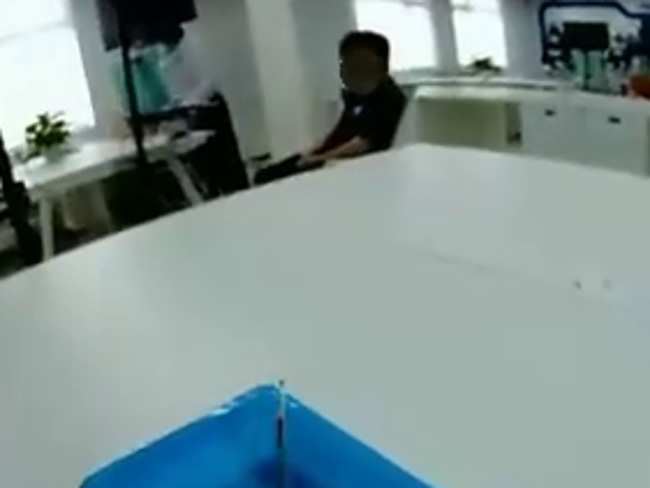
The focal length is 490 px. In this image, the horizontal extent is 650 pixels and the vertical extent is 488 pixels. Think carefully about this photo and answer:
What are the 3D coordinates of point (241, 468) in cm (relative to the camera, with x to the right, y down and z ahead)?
(-4.7, 12.8, 25.7)

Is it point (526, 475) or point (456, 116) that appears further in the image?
point (456, 116)

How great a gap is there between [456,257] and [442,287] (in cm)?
7.6

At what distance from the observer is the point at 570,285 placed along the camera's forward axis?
0.45m

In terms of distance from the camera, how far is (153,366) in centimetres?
38.9

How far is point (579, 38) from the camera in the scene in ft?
13.60

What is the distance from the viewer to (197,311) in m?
0.48

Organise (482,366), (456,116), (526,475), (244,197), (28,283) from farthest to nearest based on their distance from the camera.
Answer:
(456,116) → (244,197) → (28,283) → (482,366) → (526,475)

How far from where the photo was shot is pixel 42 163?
2661 millimetres

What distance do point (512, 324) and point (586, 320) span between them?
7.1 centimetres

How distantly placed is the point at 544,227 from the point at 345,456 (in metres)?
0.49

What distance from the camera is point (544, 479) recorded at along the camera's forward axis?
0.769 feet

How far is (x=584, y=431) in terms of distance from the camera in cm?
26.4

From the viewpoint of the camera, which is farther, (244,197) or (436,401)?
(244,197)

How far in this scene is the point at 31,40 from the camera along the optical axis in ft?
10.78

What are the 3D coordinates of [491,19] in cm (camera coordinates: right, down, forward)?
(227.8, -306.4, 588.3)

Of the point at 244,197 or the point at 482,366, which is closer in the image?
the point at 482,366

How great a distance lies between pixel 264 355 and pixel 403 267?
203 mm

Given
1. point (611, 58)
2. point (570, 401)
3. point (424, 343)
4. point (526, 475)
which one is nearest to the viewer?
point (526, 475)

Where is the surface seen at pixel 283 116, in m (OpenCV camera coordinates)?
(-0.336, -1.082, 4.054)

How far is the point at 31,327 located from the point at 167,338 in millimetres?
202

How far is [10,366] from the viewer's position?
407mm

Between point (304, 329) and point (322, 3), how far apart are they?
3.87 meters
